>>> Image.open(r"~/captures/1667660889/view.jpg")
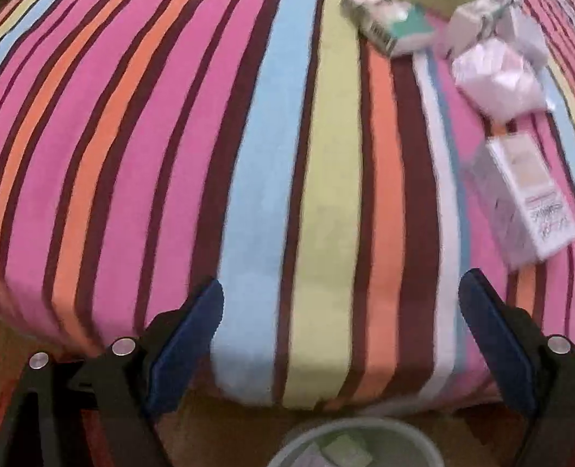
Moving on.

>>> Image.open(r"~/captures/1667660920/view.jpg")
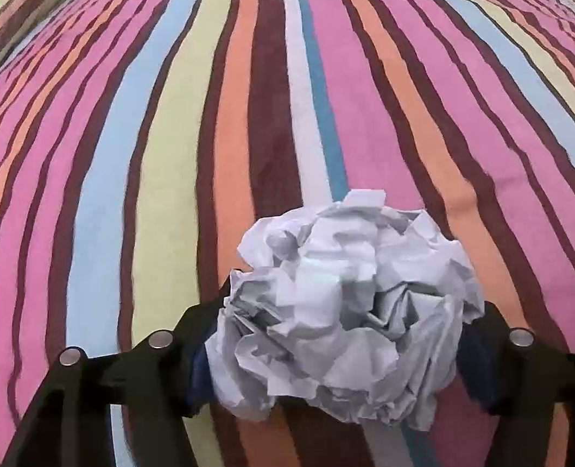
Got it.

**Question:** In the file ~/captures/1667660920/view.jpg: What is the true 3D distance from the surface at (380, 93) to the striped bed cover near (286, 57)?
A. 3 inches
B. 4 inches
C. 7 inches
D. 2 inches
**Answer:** A

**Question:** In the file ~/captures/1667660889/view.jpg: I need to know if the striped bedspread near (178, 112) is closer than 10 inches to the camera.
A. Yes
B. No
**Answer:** A

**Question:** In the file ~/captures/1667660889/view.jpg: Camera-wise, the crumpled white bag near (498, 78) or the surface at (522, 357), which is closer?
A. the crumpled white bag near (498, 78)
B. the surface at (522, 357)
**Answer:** B

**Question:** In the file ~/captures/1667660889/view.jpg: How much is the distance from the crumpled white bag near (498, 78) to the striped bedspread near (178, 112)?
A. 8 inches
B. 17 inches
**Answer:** A

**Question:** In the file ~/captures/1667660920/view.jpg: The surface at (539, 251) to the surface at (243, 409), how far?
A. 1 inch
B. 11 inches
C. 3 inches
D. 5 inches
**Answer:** D

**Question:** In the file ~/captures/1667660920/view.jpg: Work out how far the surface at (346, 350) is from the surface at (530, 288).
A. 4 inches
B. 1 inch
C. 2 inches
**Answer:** A

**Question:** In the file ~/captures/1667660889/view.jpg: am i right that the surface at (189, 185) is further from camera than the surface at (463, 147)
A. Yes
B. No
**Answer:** B

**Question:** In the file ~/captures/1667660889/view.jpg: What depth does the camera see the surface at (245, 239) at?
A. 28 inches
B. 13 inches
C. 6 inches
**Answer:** C

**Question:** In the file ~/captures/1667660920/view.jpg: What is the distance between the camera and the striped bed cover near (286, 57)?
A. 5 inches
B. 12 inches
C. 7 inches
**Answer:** C

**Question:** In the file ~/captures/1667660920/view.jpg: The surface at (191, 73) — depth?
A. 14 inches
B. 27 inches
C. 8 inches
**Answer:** C

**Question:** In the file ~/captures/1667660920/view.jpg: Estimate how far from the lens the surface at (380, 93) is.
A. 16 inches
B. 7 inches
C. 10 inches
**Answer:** B

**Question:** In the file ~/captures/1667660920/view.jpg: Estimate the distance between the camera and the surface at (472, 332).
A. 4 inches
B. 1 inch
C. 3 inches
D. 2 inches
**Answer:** C

